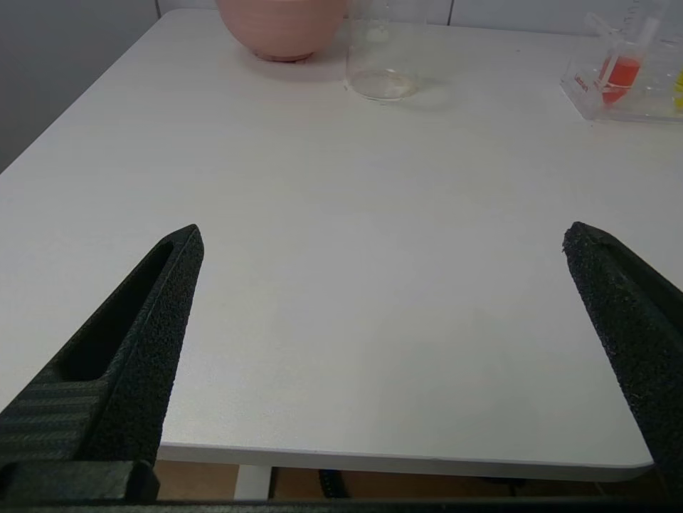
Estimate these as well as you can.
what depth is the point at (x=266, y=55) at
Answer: Estimated at 499 millimeters.
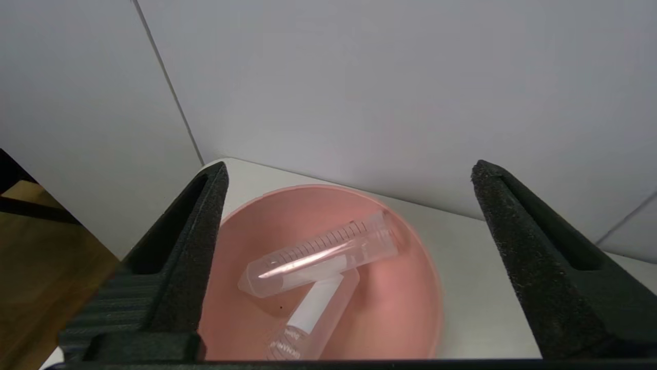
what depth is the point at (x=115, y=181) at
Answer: Estimated at 487 millimeters.
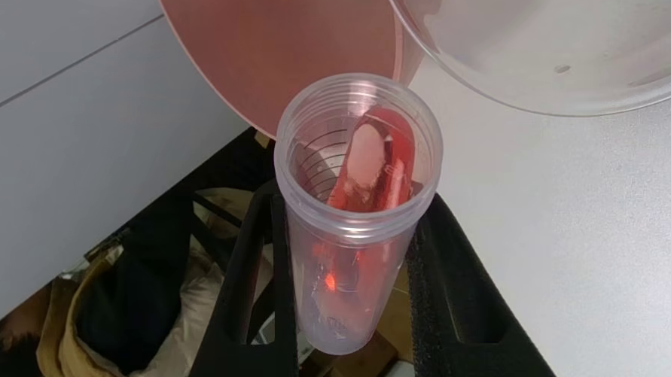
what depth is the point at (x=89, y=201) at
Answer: Estimated at 536 millimeters.
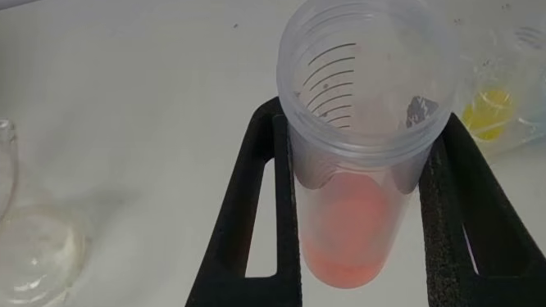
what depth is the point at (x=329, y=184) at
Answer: Estimated at 111 millimeters.
